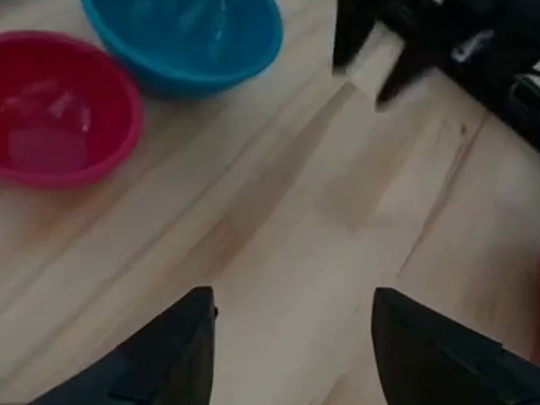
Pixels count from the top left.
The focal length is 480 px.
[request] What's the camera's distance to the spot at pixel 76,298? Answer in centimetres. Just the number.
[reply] 29.5
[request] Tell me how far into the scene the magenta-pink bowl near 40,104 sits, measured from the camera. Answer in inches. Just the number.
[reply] 13.0
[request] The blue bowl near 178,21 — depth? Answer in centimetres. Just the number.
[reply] 41.0
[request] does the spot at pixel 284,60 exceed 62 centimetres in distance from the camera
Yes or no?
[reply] No
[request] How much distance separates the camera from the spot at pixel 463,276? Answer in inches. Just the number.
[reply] 16.5
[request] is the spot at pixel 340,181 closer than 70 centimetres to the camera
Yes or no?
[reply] Yes
